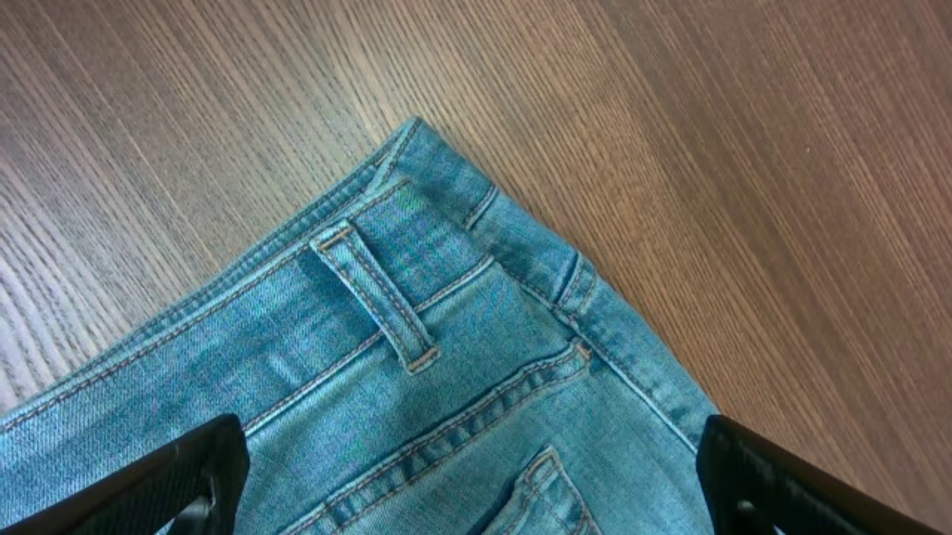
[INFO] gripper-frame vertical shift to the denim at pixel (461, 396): 5 centimeters down.
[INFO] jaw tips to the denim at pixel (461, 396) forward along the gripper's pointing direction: 7 centimeters.
